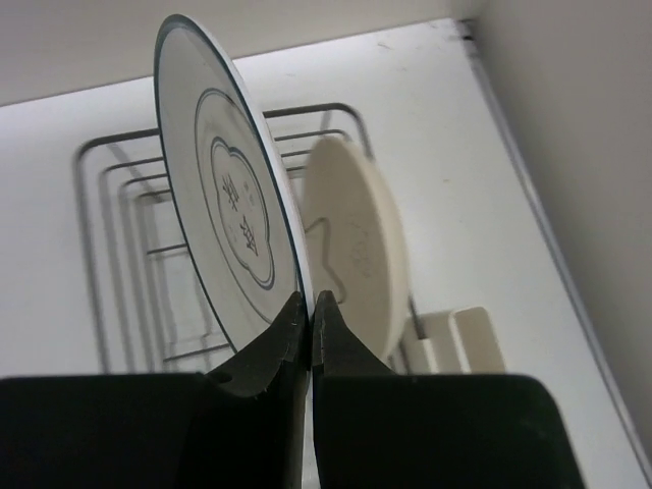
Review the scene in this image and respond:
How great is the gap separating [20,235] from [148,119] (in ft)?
0.59

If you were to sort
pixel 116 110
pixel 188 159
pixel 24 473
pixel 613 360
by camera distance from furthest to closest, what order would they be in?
pixel 613 360
pixel 116 110
pixel 188 159
pixel 24 473

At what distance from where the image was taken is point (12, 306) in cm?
39.6

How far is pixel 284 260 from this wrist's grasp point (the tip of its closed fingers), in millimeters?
28

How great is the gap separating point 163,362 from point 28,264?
17.1 cm

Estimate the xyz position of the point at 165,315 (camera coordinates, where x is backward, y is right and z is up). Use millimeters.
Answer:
(-415, -168, -70)

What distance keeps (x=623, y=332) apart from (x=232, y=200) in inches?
20.29

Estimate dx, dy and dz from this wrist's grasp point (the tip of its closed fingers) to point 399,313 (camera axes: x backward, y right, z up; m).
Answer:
(-0.122, 0.053, -0.025)

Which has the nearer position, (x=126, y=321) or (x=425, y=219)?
(x=126, y=321)

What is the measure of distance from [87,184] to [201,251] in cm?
26.3

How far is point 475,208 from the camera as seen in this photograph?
1.623ft

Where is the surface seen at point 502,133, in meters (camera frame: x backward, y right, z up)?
(-0.532, 0.232, 0.151)

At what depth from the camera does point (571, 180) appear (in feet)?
1.64

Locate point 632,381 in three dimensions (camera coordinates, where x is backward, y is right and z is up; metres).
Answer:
(-0.491, 0.375, -0.165)

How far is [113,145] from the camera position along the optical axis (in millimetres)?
443

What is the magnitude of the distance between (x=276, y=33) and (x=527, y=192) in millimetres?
370

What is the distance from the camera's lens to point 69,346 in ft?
1.30

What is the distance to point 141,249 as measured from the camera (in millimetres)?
425

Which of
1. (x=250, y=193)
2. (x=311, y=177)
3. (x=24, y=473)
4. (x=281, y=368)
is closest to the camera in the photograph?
(x=24, y=473)

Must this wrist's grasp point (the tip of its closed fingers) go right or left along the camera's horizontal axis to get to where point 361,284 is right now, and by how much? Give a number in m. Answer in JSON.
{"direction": "right", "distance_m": 0.030}

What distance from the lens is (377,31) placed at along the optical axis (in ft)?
1.73

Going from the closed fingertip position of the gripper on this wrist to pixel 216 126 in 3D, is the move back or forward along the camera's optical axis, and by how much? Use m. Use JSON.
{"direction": "forward", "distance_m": 0.036}

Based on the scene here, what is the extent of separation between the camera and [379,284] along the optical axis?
27.2 cm

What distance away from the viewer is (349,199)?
0.954 feet

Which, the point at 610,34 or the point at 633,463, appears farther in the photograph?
the point at 633,463

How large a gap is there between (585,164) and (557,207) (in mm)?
71
